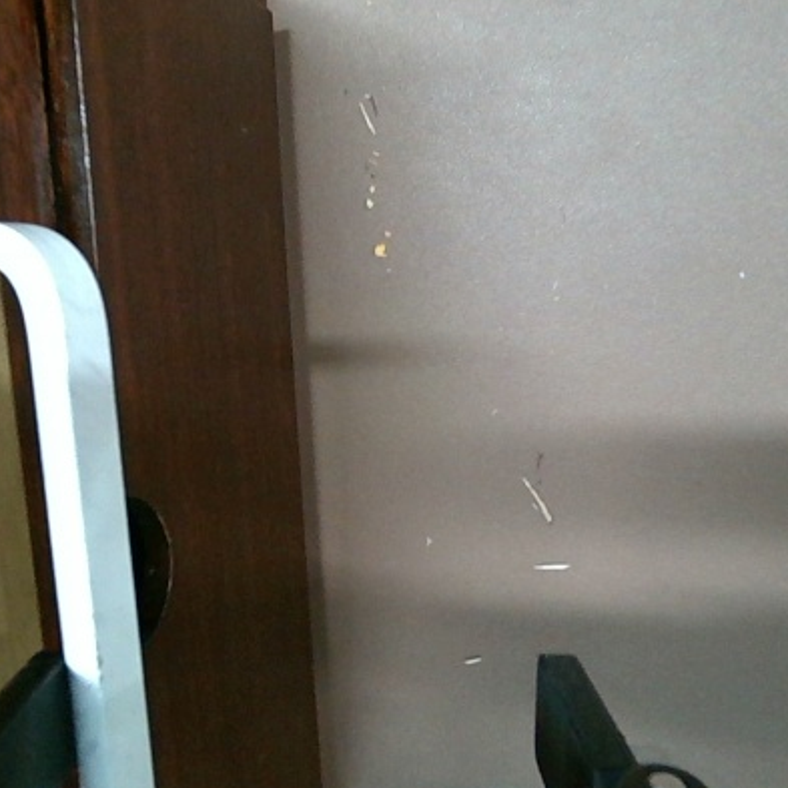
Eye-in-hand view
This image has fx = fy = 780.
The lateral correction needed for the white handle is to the left.
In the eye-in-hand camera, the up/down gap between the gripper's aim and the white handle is 8.1 cm up.
